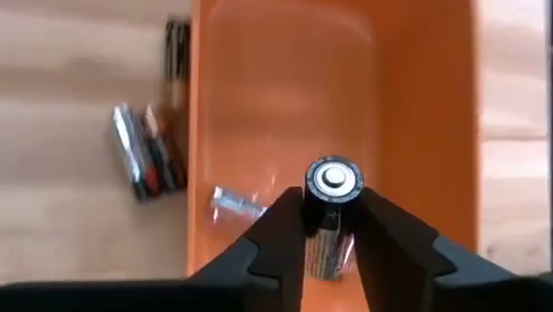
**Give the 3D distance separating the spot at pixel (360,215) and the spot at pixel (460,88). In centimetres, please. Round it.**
approximately 14 centimetres

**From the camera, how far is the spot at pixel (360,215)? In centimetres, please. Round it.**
approximately 9 centimetres

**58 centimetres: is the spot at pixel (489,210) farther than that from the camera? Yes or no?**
no

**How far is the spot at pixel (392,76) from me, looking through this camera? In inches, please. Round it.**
approximately 9 inches

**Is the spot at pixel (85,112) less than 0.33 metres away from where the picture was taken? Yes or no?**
yes

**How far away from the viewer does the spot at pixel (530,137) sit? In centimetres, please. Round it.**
approximately 31 centimetres

